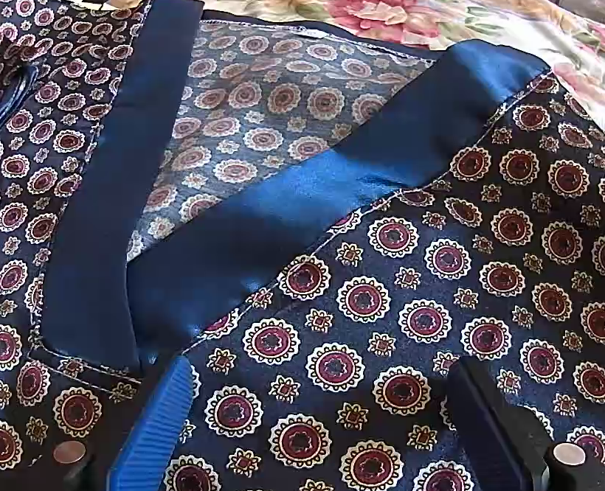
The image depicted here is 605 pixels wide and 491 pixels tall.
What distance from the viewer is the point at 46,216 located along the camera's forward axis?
0.173 metres

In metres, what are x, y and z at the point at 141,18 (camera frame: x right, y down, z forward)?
(-0.104, -0.145, 0.255)

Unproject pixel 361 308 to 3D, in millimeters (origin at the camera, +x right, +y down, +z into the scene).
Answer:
(19, 20, 147)

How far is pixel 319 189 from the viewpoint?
0.175 m

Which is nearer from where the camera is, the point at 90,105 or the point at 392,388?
the point at 392,388

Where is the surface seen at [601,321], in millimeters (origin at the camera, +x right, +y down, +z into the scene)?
(107, 27, 137)

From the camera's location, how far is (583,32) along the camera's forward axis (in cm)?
90.9

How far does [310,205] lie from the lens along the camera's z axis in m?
0.170

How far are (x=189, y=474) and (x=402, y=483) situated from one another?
5.9 cm

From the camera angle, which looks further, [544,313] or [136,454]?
[544,313]

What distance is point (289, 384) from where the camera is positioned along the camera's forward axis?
0.131 m

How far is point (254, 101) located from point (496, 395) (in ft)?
0.588

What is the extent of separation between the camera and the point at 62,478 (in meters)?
0.064

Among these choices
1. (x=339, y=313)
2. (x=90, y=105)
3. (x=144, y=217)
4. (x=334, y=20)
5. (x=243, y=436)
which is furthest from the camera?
(x=334, y=20)

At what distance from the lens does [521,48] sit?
827mm

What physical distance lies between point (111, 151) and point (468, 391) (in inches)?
7.03

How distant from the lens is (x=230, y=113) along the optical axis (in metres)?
0.213

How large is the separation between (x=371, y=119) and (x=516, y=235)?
0.268 feet

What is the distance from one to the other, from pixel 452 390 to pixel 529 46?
3.206 feet

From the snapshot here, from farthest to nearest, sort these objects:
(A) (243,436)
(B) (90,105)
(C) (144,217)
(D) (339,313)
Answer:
(B) (90,105), (C) (144,217), (D) (339,313), (A) (243,436)

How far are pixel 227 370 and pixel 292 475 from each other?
0.037 m

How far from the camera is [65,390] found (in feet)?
0.418
